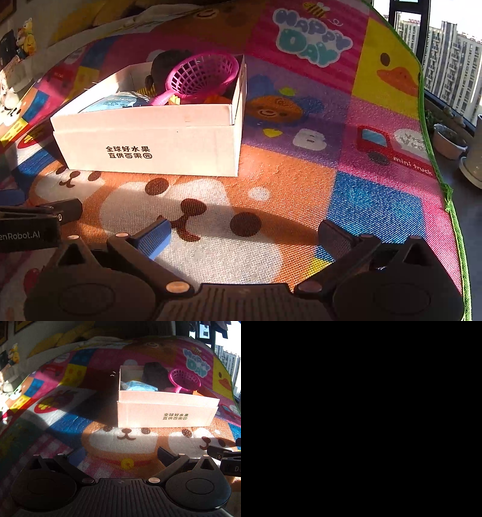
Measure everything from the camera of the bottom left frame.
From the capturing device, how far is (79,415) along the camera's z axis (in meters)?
0.223

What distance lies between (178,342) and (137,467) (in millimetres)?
488

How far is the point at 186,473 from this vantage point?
0.201 feet

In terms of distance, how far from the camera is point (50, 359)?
0.793 meters

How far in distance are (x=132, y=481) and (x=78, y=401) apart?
0.255 meters

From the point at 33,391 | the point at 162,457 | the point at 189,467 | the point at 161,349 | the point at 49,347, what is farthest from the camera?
the point at 49,347

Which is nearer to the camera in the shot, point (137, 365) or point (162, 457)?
point (162, 457)

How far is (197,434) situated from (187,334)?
1.025 m

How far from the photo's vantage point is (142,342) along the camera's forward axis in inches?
14.10

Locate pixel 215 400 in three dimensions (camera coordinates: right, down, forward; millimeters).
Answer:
(173, -36, 149)

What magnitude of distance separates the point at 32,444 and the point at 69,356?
1.302 ft

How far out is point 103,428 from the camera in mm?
193

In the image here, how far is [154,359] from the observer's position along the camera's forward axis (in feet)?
1.082

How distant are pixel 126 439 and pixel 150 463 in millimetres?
53

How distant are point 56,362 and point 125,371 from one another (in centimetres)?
32.7

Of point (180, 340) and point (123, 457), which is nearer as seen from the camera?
point (123, 457)

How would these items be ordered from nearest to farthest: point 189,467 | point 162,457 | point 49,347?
point 189,467 < point 162,457 < point 49,347

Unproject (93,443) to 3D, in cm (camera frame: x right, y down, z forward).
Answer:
(-4.1, 3.6, 16.6)

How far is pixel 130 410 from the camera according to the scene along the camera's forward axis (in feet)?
0.561

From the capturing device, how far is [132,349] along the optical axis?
0.339m

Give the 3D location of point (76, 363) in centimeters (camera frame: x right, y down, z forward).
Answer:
(-17.1, -22.1, 37.3)

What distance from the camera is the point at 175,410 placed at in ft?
0.547

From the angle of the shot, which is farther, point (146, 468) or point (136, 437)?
point (136, 437)
